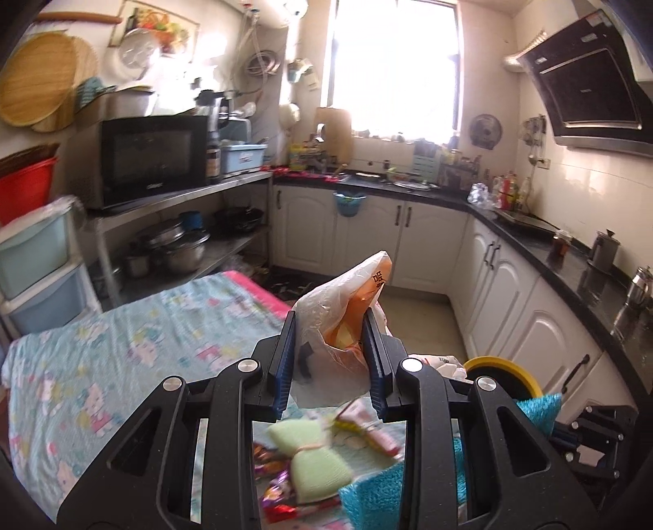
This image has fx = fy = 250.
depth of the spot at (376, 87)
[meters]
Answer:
About 1.700 m from the camera.
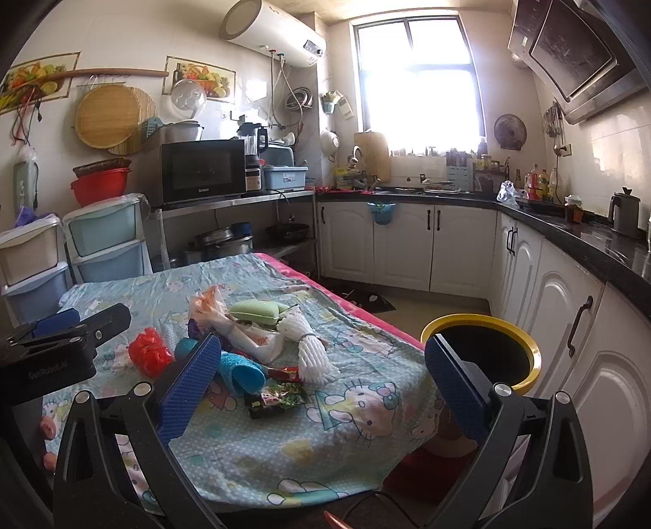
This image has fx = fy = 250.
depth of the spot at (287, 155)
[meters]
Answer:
About 1.733 m from the camera.
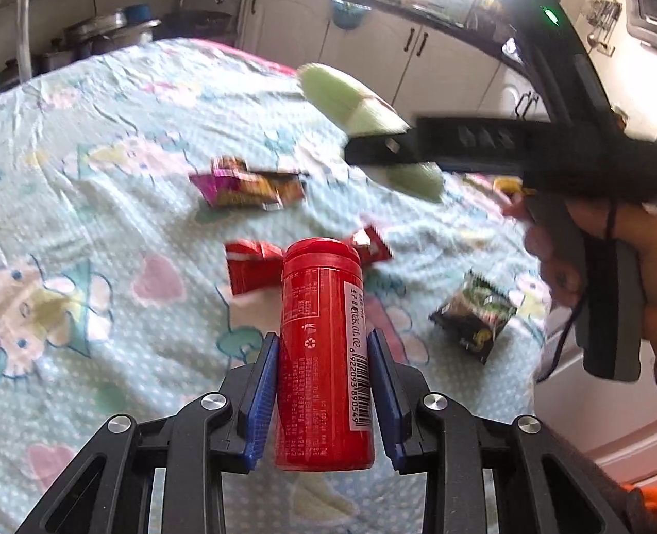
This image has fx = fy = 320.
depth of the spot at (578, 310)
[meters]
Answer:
About 0.128 m from the camera.
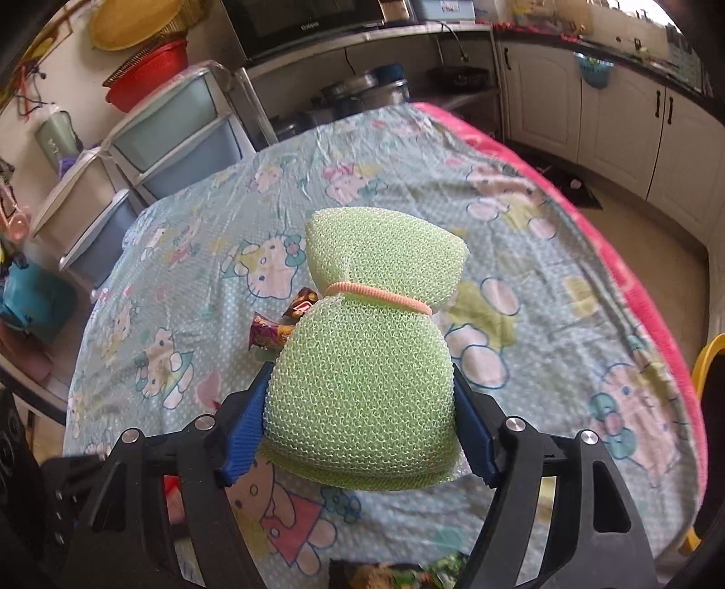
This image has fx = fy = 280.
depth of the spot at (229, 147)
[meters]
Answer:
About 0.639 m from the camera.
